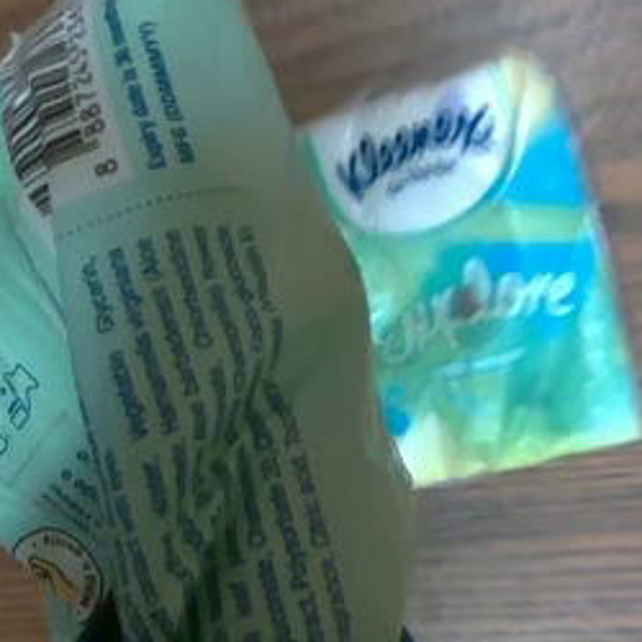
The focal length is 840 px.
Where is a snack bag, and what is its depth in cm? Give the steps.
Location: (450, 168)
Opposite edges: (422, 85), (536, 461)
Apparent size = √((536 - 422)² + (461 - 85)²) = 393 px
Physical size ≈ 7.2 cm
Depth = focal length · physical size / apparent size = 840 · 7.2 / 393 = 15.4 cm
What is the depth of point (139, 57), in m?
0.08
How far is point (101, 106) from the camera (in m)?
0.08
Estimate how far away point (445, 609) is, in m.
0.19
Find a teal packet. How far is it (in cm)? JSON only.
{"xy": [78, 322], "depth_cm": 7.9}
